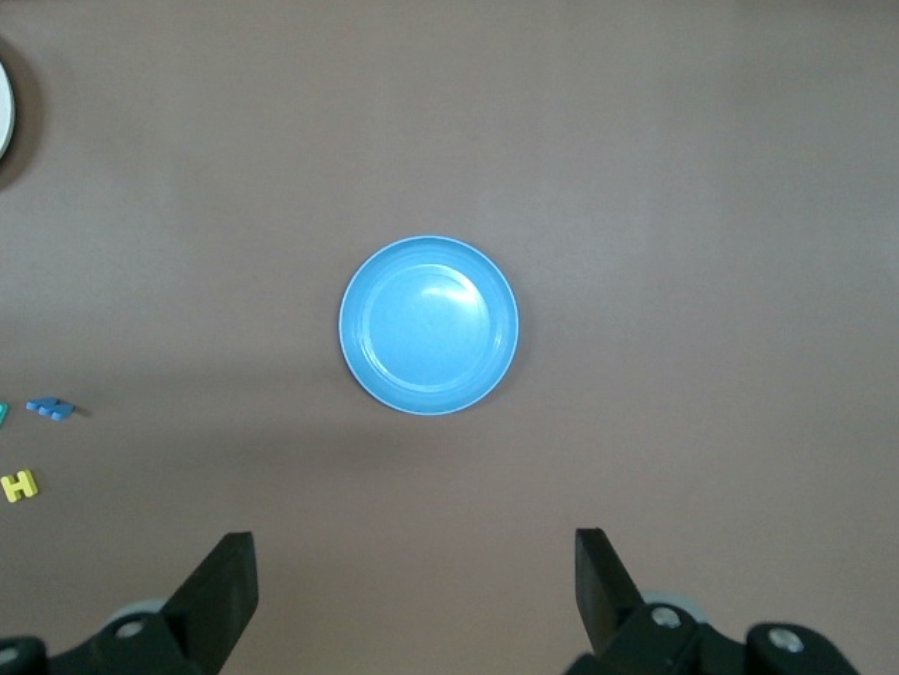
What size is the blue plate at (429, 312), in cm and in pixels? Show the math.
Real size ≈ 19.6 cm
Opposite edges: (428, 236), (428, 414)
Apparent size = 414 - 236 = 178 px
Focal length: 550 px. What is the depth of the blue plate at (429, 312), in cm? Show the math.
Depth = focal length × real size / apparent size = 550 × 19.6 / 178 = 60.6 cm
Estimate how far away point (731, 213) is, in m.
0.61
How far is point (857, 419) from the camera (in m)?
0.63
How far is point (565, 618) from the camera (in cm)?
64.6
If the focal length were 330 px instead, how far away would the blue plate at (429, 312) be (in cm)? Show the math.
Depth = focal length × real size / apparent size = 330 × 19.6 / 178 = 36.3 cm
